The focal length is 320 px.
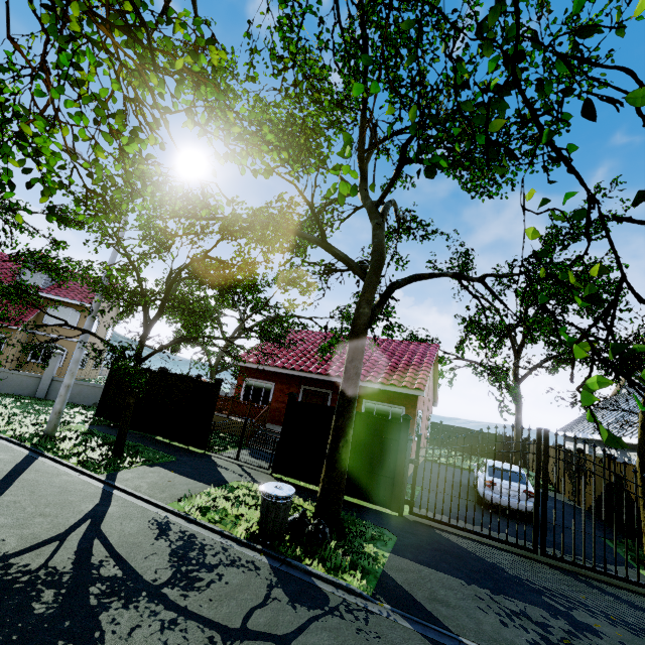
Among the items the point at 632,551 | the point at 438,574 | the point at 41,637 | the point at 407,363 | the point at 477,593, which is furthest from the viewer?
the point at 407,363

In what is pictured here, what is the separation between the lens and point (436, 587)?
559 centimetres

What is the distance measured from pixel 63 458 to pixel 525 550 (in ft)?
39.1

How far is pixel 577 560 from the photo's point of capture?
7.86 metres

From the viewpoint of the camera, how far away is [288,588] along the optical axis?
486 cm

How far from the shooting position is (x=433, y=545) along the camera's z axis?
7203 millimetres

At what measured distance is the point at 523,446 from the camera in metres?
27.0

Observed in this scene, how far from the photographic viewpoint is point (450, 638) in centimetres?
446

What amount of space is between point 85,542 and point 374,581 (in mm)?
4688

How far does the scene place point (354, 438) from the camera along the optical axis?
32.0ft

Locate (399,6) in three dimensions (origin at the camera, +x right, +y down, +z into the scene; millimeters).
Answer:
(1860, -7623, 7781)

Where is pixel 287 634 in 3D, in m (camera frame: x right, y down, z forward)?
(-0.42, 3.79, 3.92)

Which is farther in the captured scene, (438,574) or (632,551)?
(632,551)

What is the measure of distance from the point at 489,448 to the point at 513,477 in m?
18.1

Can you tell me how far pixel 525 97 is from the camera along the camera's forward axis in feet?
6.00

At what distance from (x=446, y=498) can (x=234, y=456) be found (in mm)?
7598

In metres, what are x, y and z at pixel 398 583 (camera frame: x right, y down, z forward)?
(1.30, 4.46, 5.52)

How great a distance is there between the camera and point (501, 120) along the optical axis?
2.17 meters

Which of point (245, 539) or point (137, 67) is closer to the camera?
point (137, 67)

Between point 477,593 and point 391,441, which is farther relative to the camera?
point 391,441

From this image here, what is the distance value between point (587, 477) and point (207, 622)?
16864 mm

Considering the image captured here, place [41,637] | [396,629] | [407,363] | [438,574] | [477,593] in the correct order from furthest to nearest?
1. [407,363]
2. [438,574]
3. [477,593]
4. [396,629]
5. [41,637]

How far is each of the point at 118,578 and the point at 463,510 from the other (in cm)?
963
